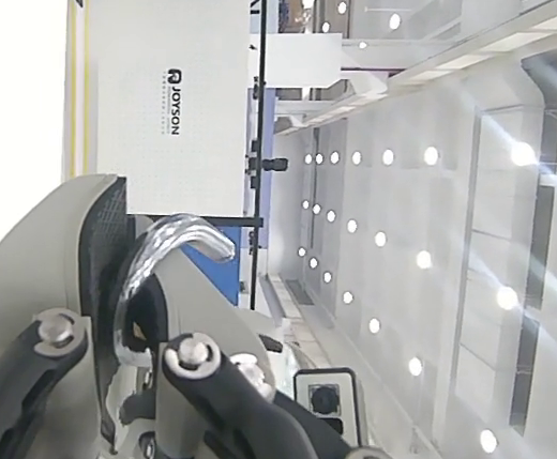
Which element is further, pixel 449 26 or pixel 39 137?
pixel 449 26

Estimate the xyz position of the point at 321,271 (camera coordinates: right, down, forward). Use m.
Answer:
(0.694, 0.696, 9.053)

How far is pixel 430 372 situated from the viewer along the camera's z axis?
7629 millimetres

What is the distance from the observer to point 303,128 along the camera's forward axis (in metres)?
8.609

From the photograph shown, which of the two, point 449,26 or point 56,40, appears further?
point 449,26

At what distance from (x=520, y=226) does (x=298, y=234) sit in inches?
132.98

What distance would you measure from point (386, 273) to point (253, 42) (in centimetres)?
532.5

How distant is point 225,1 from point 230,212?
4.754 ft

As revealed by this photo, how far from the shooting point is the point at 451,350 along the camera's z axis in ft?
23.903

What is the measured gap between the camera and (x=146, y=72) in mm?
3503

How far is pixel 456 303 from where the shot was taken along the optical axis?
719.4 cm

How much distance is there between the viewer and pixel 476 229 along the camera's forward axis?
6897mm

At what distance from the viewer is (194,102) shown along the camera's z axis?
3547mm

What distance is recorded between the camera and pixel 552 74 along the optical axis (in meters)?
5.944

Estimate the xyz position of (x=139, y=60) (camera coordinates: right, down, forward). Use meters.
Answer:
(-0.950, -1.202, 3.493)

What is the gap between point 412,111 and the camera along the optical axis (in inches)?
298.82

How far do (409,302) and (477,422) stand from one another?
169.8cm

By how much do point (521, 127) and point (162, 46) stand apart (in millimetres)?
4347

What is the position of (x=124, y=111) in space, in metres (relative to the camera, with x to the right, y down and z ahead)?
(-1.068, -0.846, 3.518)

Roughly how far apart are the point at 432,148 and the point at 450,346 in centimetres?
256.5
